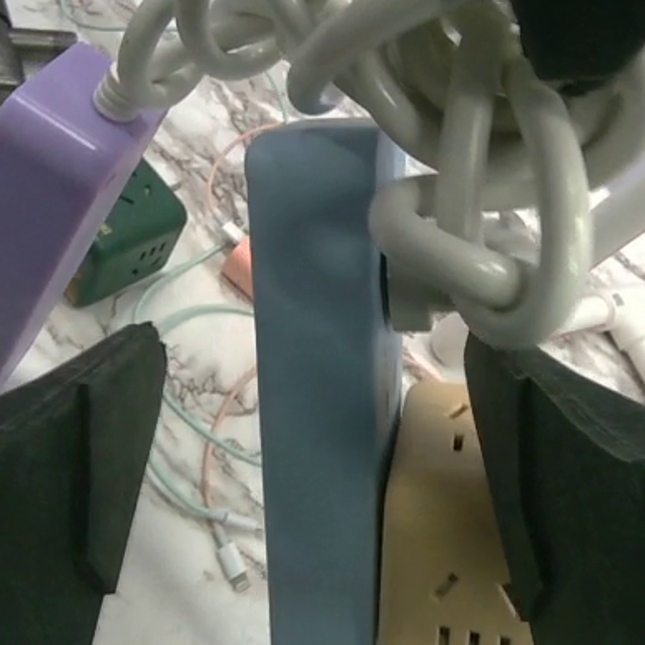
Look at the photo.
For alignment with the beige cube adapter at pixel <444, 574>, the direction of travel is right.
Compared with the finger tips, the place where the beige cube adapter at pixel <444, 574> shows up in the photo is lower.
